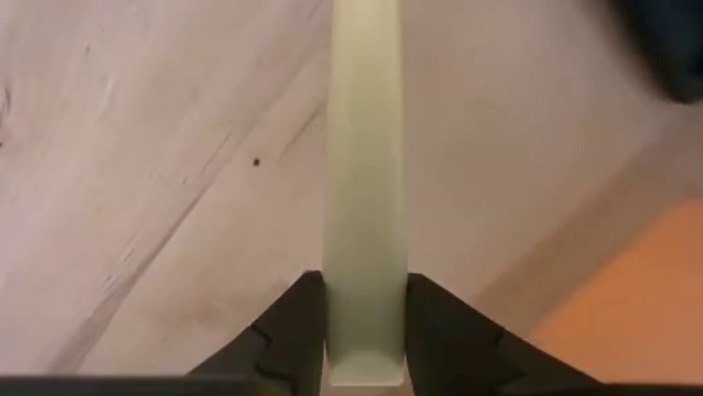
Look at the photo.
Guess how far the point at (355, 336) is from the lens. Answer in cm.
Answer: 9.7
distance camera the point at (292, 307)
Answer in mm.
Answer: 81
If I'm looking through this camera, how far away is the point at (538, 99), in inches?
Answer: 6.3
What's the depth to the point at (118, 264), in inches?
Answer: 7.2
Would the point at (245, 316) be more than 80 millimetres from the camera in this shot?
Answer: Yes
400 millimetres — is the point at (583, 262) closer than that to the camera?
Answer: Yes
